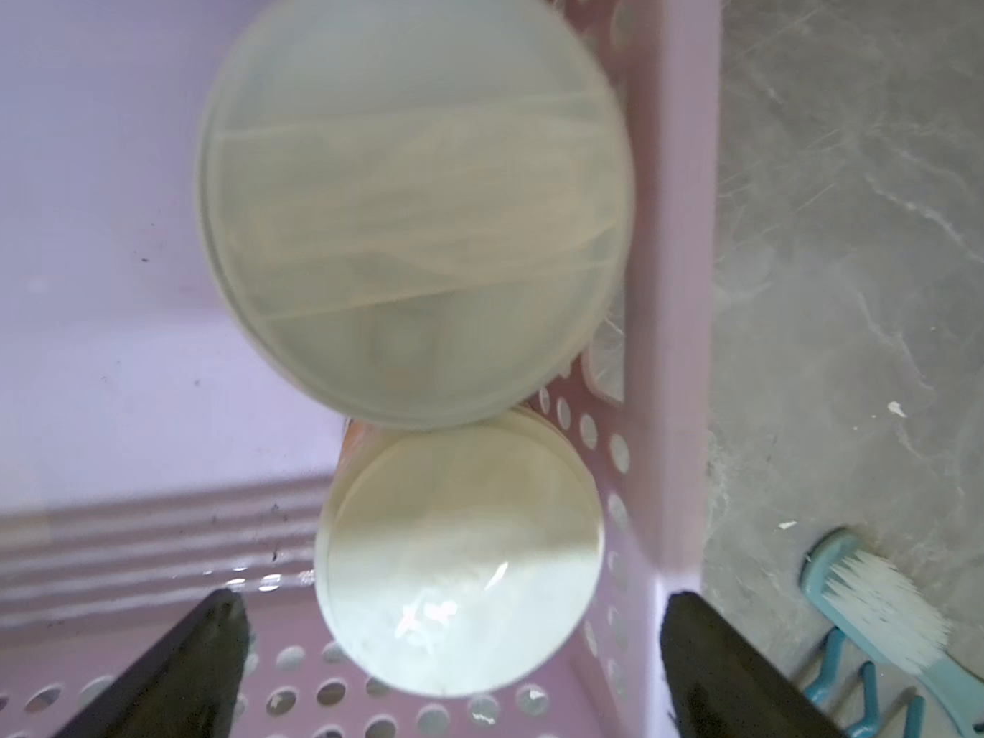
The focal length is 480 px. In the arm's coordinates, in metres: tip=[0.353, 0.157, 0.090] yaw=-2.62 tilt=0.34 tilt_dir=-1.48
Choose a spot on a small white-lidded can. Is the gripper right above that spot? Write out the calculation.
Small white-lidded can: pixel (458, 563)
Where the gripper would land: (442, 577)
Error right in the image ~ 0.004 m
Error up in the image ~ 0.002 m
Image right, in the arm's axes = (cos(yaw), sin(yaw)) = (cos(-2.62), sin(-2.62)) = (-0.867, -0.498)
Image up, in the arm's axes = (-sin(yaw), cos(yaw)) = (0.498, -0.867)
Move = error right * image right + error up * image up = 0.004 * (-0.867, -0.498) + 0.002 * (0.498, -0.867) = (-0.002, -0.004) m
Target = tip + move = (0.353, 0.157) + (-0.002, -0.004) = (0.351, 0.153) m
Length of the move = sqrt((-0.002)**2 + (-0.004)**2) = 0.004 m
Lined up (within 0.02 m)? 0.004 < 0.02, so yes
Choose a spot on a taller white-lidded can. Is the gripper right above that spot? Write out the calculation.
Taller white-lidded can: pixel (413, 206)
Where the gripper would land: (442, 577)
Error right in the image ~ -0.007 m
Error up in the image ~ 0.073 m
Image right, in the arm's axes = (cos(yaw), sin(yaw)) = (cos(-2.62), sin(-2.62)) = (-0.867, -0.498)
Image up, in the arm's axes = (-sin(yaw), cos(yaw)) = (0.498, -0.867)
Move = error right * image right + error up * image up = -0.007 * (-0.867, -0.498) + 0.073 * (0.498, -0.867) = (0.042, -0.060) m
Target = tip + move = (0.353, 0.157) + (0.042, -0.060) = (0.395, 0.097) m
Length of the move = sqrt(0.042**2 + (-0.060)**2) = 0.073 m
Lined up (within 0.02 m)? 0.073 >= 0.02, so no
